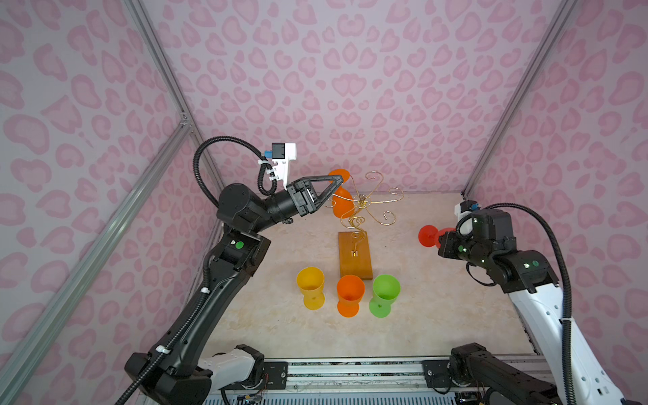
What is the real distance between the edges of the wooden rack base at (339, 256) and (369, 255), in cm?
12.2
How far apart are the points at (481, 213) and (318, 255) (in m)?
0.639
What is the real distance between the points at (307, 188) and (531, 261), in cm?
41.7
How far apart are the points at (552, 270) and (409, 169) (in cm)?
78.9
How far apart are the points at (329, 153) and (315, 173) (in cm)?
12.9
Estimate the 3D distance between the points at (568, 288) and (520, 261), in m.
0.082
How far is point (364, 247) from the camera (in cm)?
102.4
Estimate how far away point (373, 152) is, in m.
1.091
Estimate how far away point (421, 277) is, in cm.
95.2
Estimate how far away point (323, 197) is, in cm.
46.9
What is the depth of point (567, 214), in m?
0.748
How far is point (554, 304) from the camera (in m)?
0.415
